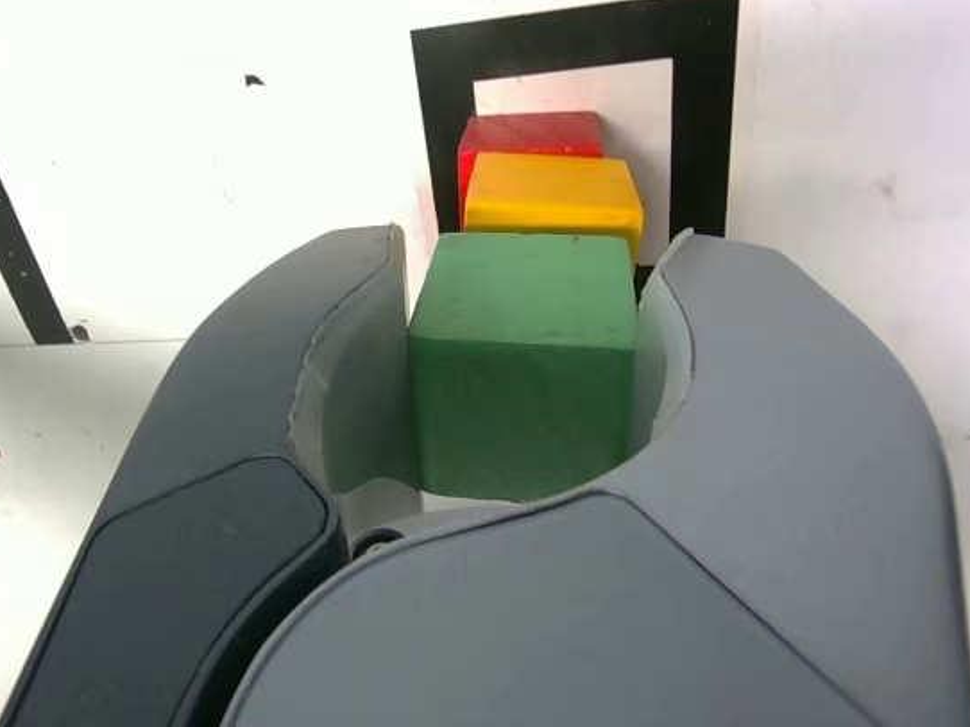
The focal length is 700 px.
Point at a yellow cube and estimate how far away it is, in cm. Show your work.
Position in the image: (523, 194)
Edges: (471, 181), (644, 214)
Size in pixels = sqrt((644 - 471)^2 + (214 - 181)^2) = 176 px
True size: about 4.1 cm
Distance from the camera = focal length * true size / size in pixels = 700 * 4.1 / 176 = 16.3 cm
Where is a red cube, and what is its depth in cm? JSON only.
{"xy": [571, 135], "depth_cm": 20.5}
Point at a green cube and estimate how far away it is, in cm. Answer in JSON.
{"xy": [559, 355], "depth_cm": 11.6}
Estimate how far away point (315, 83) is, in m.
0.23
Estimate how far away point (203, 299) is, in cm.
28.5
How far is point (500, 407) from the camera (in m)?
0.12
